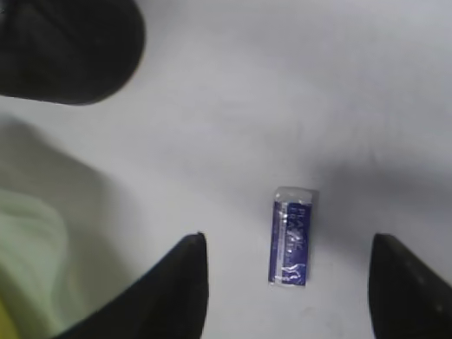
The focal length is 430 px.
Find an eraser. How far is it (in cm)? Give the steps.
Pixel: (292, 237)
Opposite edges: (286, 284), (295, 187)
Apparent span = √((295 - 286)² + (284 - 187)²) = 97 px
Real span ≈ 5.4 cm
Distance from the camera = focal length · real span / apparent span = 430 · 5.4 / 97 = 23.9 cm
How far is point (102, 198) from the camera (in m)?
0.263
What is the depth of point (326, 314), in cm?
24.0
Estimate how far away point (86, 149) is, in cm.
26.7
